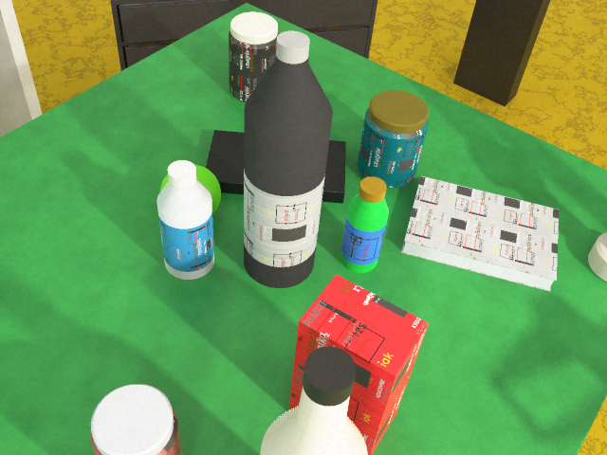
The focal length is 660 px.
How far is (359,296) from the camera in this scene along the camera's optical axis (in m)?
0.590

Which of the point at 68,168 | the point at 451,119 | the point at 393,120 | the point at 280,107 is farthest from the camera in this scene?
the point at 451,119

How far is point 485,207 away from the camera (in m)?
0.888

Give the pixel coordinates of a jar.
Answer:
(250, 51)

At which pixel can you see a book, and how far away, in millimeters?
(484, 233), 854 millimeters

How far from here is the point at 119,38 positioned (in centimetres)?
180.6

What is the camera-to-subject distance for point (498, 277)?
2.736 ft

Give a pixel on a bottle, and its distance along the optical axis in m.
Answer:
(365, 227), 0.764 m

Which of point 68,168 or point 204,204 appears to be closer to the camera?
point 204,204

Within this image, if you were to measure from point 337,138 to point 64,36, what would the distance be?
2094 mm

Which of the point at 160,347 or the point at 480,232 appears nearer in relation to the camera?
the point at 160,347

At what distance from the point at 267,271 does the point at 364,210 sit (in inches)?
5.28

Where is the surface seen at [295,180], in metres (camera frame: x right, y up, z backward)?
(-0.008, 0.048, -0.672)

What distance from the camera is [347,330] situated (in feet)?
1.852

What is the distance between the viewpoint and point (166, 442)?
52.3 cm

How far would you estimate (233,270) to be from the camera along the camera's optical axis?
81.3cm

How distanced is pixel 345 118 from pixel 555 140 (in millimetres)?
1676

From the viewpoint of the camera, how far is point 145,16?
1.768m

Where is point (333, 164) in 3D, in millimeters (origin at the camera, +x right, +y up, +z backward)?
(42, 88, -928)

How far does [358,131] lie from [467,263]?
0.292 meters
